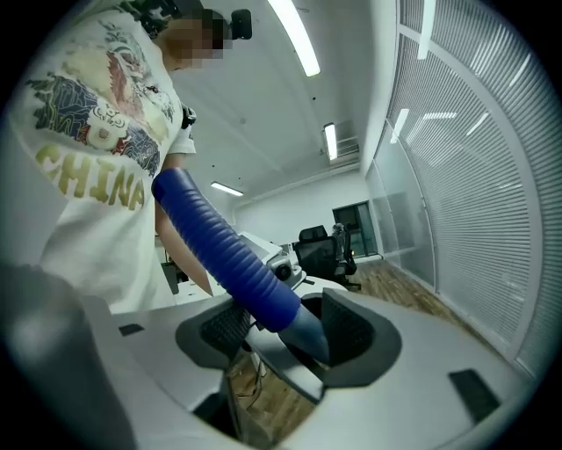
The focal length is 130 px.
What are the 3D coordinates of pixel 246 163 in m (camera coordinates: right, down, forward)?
(-1.058, -1.767, 3.502)

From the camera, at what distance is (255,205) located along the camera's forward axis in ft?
16.49

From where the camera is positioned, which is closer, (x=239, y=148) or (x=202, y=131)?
(x=202, y=131)

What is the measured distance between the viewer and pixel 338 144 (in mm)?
3227

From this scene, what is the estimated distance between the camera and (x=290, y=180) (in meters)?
4.37

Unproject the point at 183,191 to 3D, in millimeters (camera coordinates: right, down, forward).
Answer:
(-67, -23, 75)

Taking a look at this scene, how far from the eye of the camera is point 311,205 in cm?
425.8

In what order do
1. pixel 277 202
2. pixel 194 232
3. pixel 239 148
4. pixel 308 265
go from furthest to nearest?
pixel 277 202, pixel 239 148, pixel 308 265, pixel 194 232

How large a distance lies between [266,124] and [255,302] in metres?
3.31

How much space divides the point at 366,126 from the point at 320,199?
248.2 centimetres

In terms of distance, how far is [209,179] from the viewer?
12.396 ft

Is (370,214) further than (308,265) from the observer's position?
Yes

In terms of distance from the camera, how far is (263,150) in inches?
129.27

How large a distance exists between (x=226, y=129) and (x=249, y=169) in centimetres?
158.2

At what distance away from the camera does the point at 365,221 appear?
3784 millimetres

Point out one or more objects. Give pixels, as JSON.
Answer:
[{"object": "blue grip", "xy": [229, 250]}]

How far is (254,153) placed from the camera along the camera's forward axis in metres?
3.20

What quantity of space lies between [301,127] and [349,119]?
1273 mm
